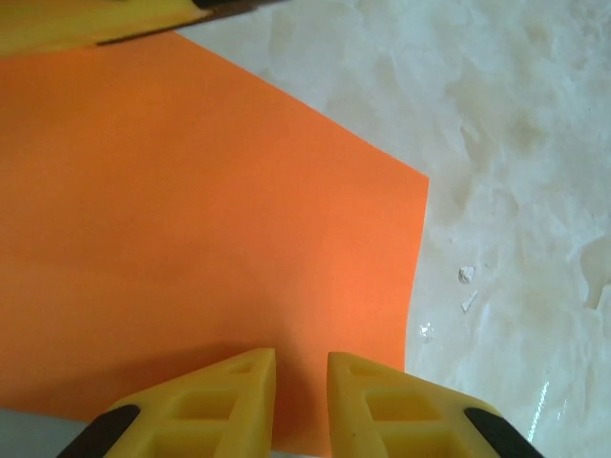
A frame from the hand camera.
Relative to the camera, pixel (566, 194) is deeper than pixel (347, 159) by 6.5 centimetres.
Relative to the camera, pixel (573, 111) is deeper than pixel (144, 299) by 12.2 centimetres.
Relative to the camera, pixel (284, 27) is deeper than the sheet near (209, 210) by 2.3 centimetres.
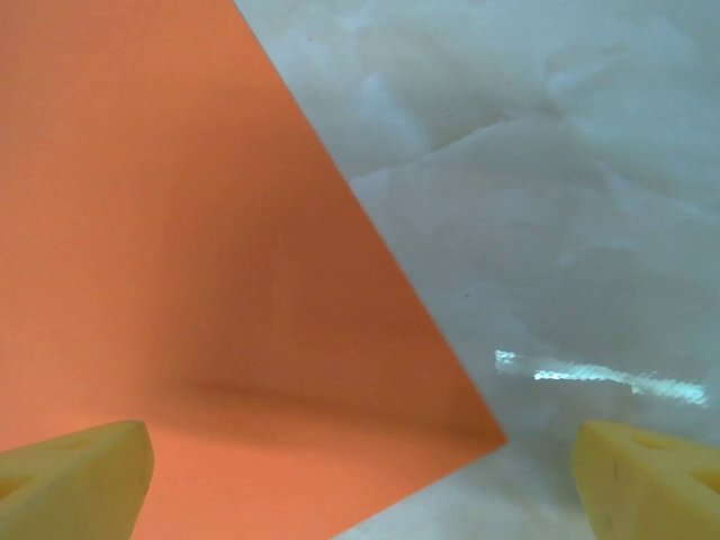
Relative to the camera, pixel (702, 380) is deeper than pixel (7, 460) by 2.6 centimetres.
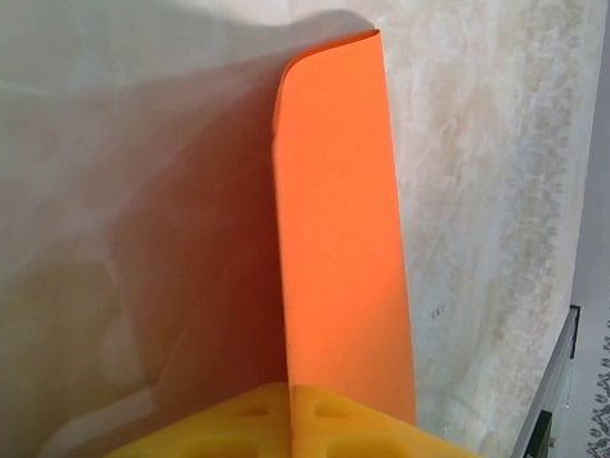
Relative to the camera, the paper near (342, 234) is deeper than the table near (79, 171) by 5.5 centimetres.
